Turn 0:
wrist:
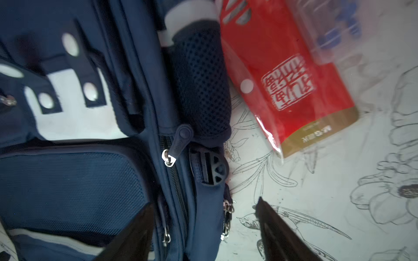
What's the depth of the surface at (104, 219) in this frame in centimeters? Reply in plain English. 14.8cm.
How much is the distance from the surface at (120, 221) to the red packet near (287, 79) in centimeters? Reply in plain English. The distance is about 20.2cm.
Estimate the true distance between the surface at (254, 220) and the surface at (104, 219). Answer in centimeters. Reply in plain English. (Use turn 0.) It comes to 16.8cm.
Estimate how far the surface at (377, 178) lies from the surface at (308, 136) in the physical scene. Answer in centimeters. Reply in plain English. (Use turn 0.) 8.1cm or so.
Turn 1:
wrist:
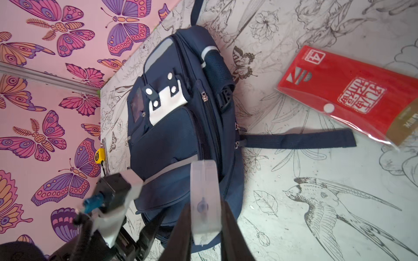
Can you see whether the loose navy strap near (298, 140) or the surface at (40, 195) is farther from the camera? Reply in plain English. The surface at (40, 195) is the more distant one.
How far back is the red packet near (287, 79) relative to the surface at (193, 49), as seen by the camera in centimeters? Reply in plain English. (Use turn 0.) Just about 4.3cm.
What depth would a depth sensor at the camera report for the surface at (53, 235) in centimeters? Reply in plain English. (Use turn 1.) 56.9cm.
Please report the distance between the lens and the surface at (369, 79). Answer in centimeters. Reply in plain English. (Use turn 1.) 19.5cm, roughly.
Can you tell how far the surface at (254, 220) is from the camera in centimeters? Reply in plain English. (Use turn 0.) It's 18.3cm away.
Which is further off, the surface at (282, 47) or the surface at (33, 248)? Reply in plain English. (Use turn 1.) My answer is the surface at (282, 47).
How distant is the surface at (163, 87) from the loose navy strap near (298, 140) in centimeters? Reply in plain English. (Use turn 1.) Around 28.2cm, point to point.
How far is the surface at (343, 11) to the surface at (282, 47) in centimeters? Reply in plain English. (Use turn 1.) Somewhere around 8.7cm.
